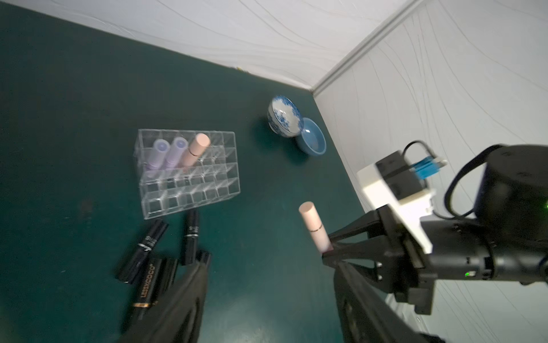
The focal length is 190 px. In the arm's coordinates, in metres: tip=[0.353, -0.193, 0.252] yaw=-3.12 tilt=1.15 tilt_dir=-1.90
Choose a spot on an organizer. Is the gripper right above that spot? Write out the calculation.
Organizer: at (192, 202)
Going straight down, the gripper lands at: (161, 288)
Offset right in the picture ≈ 0.016 m
Offset up in the picture ≈ 0.117 m
Picture right, in the arm's axes = (cos(yaw), sin(yaw)) = (cos(-3.12), sin(-3.12)) = (-1.000, -0.022)
Picture up, in the arm's axes = (-sin(yaw), cos(yaw)) = (0.022, -1.000)
Move = offset right × picture right + offset up × picture up = 0.016 × (-1.000, -0.022) + 0.117 × (0.022, -1.000) = (-0.013, -0.117) m
Goal = tip + move = (0.353, -0.193) + (-0.013, -0.117) = (0.340, -0.310) m
Length of the move = √((-0.013)² + (-0.117)²) = 0.118 m
Lined up (within 0.02 m)? 0.118 ≥ 0.02, so no
